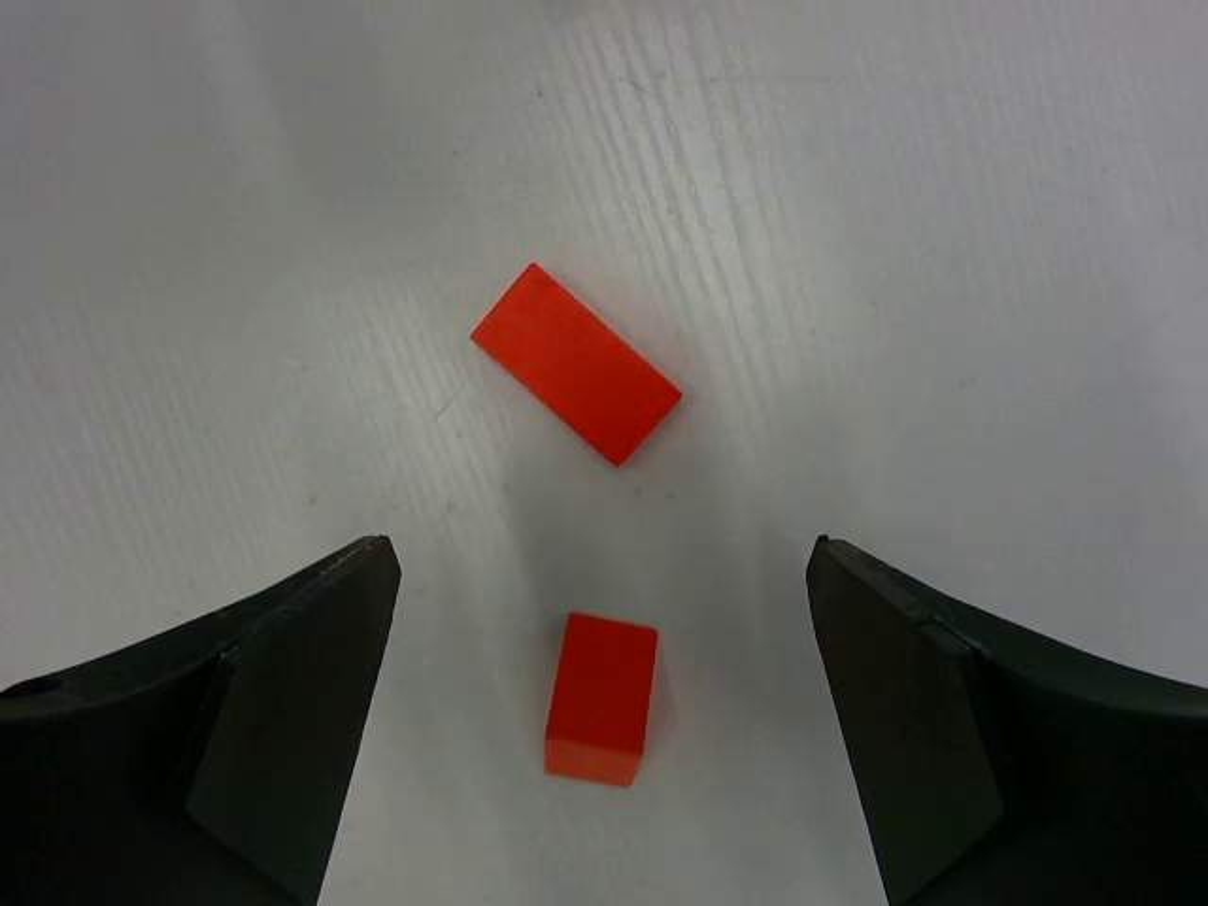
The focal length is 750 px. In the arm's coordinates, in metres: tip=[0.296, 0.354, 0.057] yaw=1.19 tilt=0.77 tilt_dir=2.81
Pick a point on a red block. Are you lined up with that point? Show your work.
Red block: at (542, 335)
Going straight down, the gripper lands at: (610, 510)
Offset right in the picture ≈ -0.015 m
Offset up in the picture ≈ 0.046 m
Picture right, in the arm's axes = (cos(yaw), sin(yaw)) = (cos(1.19), sin(1.19)) = (0.372, 0.928)
Picture up, in the arm's axes = (-sin(yaw), cos(yaw)) = (-0.928, 0.372)
Move = offset right × picture right + offset up × picture up = -0.015 × (0.372, 0.928) + 0.046 × (-0.928, 0.372) = (-0.048, 0.003) m
Goal = tip + move = (0.296, 0.354) + (-0.048, 0.003) = (0.248, 0.357) m
Distance to move = √((-0.048)² + 0.003²) = 0.048 m
Lined up (within 0.02 m)? 0.048 ≥ 0.02, so no
